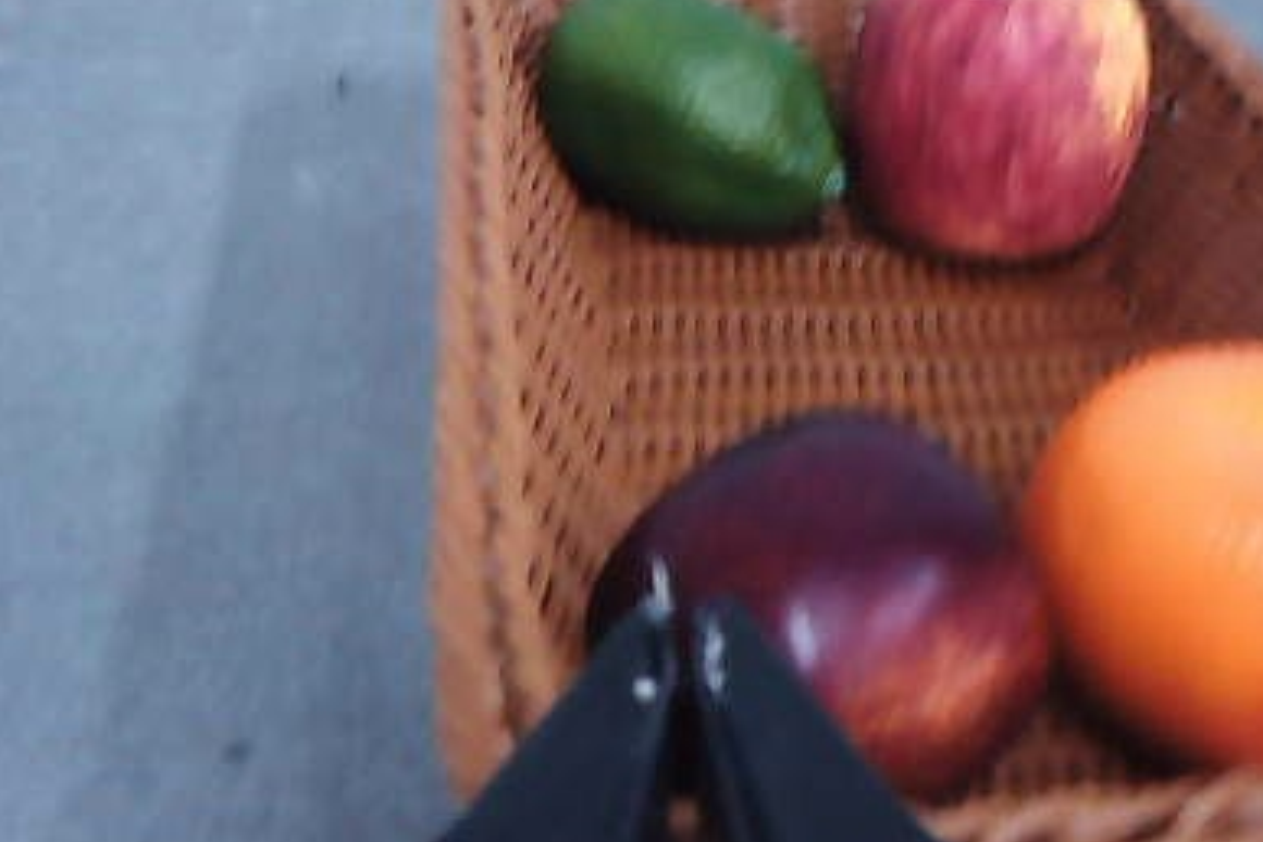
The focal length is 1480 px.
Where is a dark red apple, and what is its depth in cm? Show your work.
Location: (863, 546)
Edges: (667, 491), (1042, 675)
Apparent span = sqrt((1042 - 667)^2 + (675 - 491)^2) = 418 px
True span ≈ 5.9 cm
Depth = focal length * true span / apparent span = 1480 * 5.9 / 418 = 20.9 cm
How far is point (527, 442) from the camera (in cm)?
23.1
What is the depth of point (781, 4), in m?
0.409
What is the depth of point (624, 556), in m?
0.221
